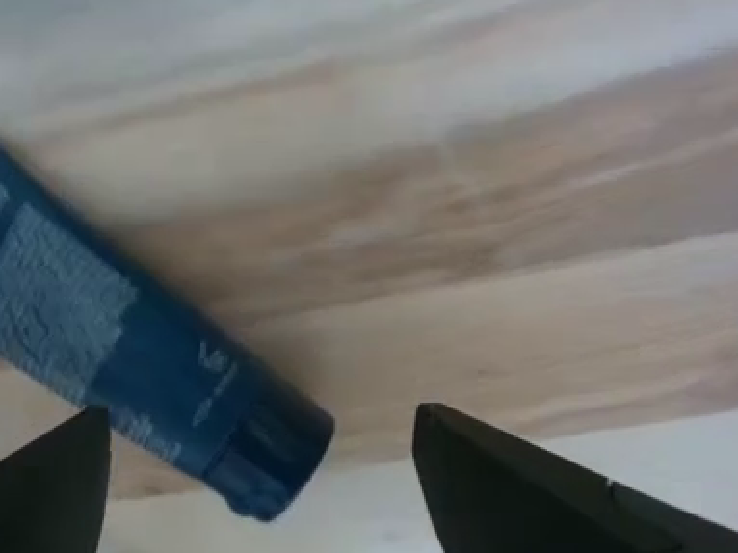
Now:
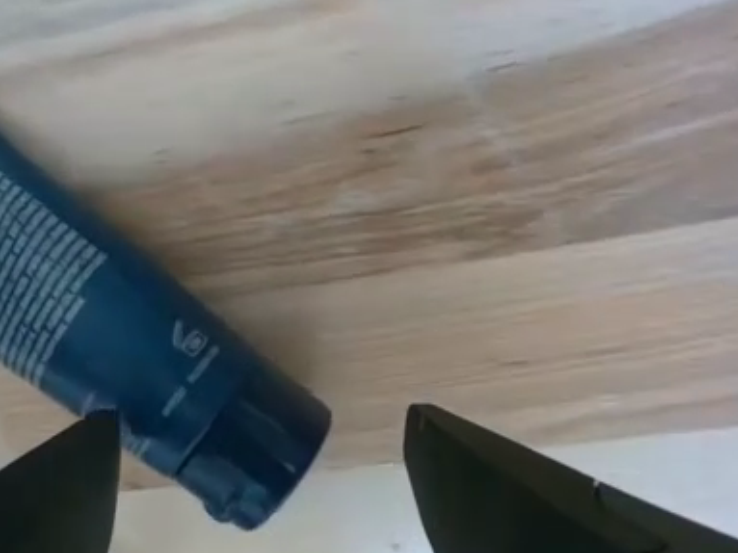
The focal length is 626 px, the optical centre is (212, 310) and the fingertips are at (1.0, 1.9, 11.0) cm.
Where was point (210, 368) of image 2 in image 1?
[232, 383]
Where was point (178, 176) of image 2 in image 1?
[195, 218]
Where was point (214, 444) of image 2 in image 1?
[236, 447]
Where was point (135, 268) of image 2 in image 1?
[163, 299]
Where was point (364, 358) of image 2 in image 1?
[359, 372]
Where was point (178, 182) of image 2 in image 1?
[195, 223]
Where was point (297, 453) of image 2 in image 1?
[307, 455]
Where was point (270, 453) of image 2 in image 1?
[284, 455]
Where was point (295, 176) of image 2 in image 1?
[296, 217]
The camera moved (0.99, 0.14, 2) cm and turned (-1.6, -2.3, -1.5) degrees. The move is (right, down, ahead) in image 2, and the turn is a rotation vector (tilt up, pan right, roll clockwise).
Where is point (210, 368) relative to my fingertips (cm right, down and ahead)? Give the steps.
Same point in image 1: (232, 383)
Lens distortion: small
Without the rotation = (232, 383) rotated by (1.6, 2.3, 1.5) degrees = (255, 366)
Disparity in x = 255 - 210 = 45 px
Pixels from centre = 255 - 212 = 43 px
Depth = (focal length × move right - pixels from centre × move ahead) / disparity = (626 × 0.99 - 43 × 2) / 45 = (619.74 - 86) / 45 = 533.74 / 45 = 11.9 cm
Right of the camera = (x - centre x) × depth / focal length = (210 - 212) × 11.9 / 626 = 0.0 cm
Down from the camera = (y - centre y) × depth / focal length = (368 - 310) × 11.9 / 626 = 1.1 cm
From the fingertips = (right, down, depth) - fingertips = (0.0, 1.1, 11.9) - (1.0, 1.9, 11.0) = (-1.0, -0.8, 0.9) cm
Between the fingers? maybe
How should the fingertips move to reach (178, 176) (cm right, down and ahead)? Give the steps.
Same point in image 1: (195, 218)
Lens distortion: small
Without the rotation = (195, 218) rotated by (1.6, 2.3, 1.5) degrees = (223, 200)
Disparity in x = 223 - 178 = 45 px
Pixels from centre = 223 - 212 = 11 px
Depth = (focal length × move right - pixels from centre × move ahead) / disparity = (626 × 0.99 - 11 × 2) / 45 = (619.74 - 22) / 45 = 597.74 / 45 = 13.3 cm
Right of the camera = (x - centre x) × depth / focal length = (178 - 212) × 13.3 / 626 = -0.7 cm
Down from the camera = (y - centre y) × depth / focal length = (176 - 310) × 13.3 / 626 = -2.8 cm
From the fingertips = (right, down, depth) - fingertips = (-0.7, -2.8, 13.3) - (1.0, 1.9, 11.0) = (-1.7, -4.7, 2.3) cm
Between the fingers? no
